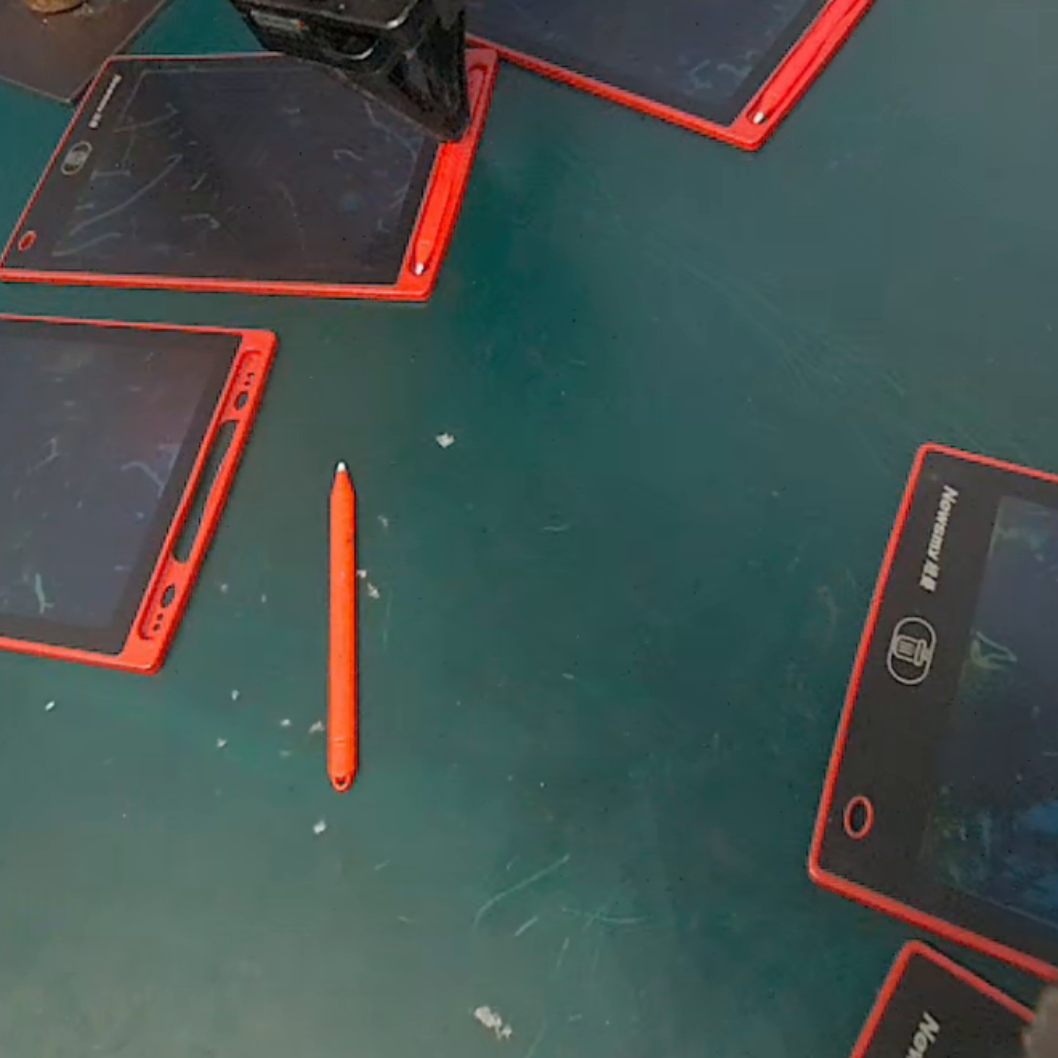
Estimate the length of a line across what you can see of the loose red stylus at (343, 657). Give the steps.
Physical size: about 11.7 cm
Edge pixels: (342, 791), (345, 464)
Size in pixels = sqrt((345 - 342)^2 + (791 - 464)^2) = 327 px
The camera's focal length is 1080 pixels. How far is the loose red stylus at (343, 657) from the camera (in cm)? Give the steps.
Depth = focal length * physical size / size in pixels = 1080 * 11.7 / 327 = 38.6 cm
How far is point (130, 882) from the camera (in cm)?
35.7
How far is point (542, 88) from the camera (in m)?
0.513
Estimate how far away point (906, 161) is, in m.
0.446
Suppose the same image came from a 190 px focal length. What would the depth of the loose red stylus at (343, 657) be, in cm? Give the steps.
Depth = focal length * physical size / size in pixels = 190 * 11.7 / 327 = 6.8 cm
